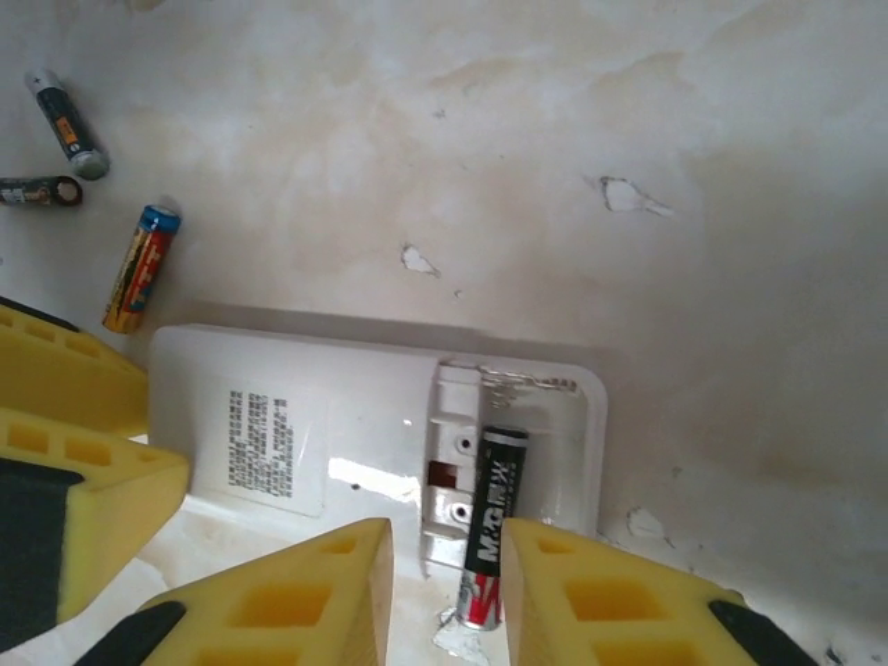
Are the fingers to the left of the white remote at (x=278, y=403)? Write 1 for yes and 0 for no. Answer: 0
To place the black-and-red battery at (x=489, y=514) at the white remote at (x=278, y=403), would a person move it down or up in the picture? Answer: up
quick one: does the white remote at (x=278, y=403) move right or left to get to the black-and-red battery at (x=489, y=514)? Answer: right
